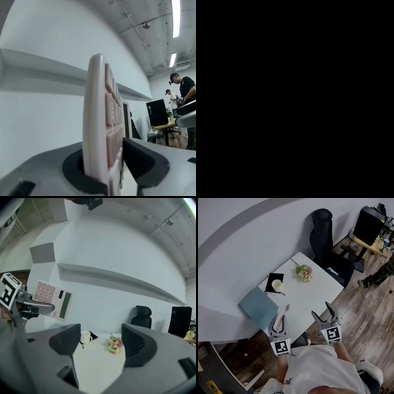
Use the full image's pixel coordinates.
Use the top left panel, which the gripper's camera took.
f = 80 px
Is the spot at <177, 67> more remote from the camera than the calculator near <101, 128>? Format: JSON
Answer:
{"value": true}
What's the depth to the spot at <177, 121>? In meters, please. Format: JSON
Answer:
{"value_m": 0.111}
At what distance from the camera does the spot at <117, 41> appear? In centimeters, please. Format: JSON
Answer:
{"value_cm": 136.3}
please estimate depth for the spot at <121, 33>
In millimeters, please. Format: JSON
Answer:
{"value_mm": 1628}
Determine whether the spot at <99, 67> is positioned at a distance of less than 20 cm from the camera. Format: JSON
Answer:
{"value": true}
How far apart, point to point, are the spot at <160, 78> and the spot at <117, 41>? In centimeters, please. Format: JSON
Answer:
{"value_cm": 428.9}
